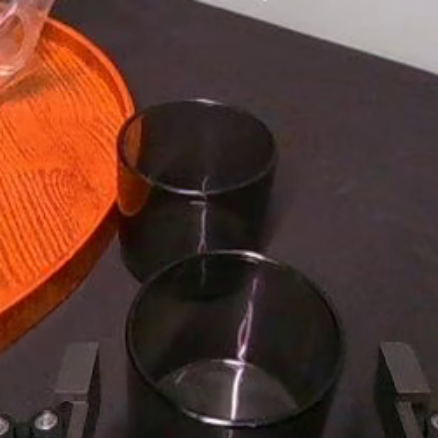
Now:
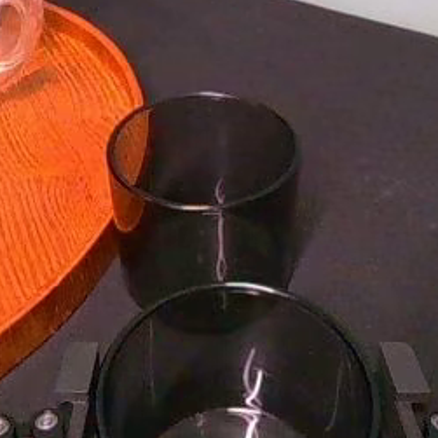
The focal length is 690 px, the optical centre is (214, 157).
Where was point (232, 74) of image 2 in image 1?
[208, 84]
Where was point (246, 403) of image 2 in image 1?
[236, 356]
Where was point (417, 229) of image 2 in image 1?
[368, 219]
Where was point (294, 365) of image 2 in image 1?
[275, 317]
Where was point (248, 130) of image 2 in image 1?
[231, 131]
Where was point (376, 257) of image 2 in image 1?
[334, 241]
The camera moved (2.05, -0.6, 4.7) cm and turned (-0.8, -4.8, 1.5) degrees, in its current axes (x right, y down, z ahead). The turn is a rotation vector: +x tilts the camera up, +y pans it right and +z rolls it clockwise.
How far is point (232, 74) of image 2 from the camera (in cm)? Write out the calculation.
Same point in image 1: (208, 84)
Lens distortion: small
Without the rotation = (208, 84) rotated by (0.8, 4.8, -1.5) degrees = (264, 73)
Disparity in x = 264 - 232 = 32 px
Pixels from centre = 264 - 214 = 50 px
Depth = (focal length · move right - pixels from centre · move ahead) / disparity = (690 · 2.05 - 50 · 4.7) / 32 = (1414.5 - 235) / 32 = 1179.5 / 32 = 36.9 cm
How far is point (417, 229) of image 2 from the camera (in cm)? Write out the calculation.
Same point in image 1: (368, 219)
Lens distortion: small
Without the rotation = (368, 219) rotated by (0.8, 4.8, -1.5) degrees = (431, 206)
Disparity in y = 206 - 229 = -23 px
Pixels from centre = 206 - 157 = 49 px
Depth = (focal length · move down - pixels from centre · move ahead) / disparity = (690 · (-0.6) - 49 · 4.7) / (-23) = (-414 - 230.3) / (-23) = -644.3 / (-23) = 28.0 cm
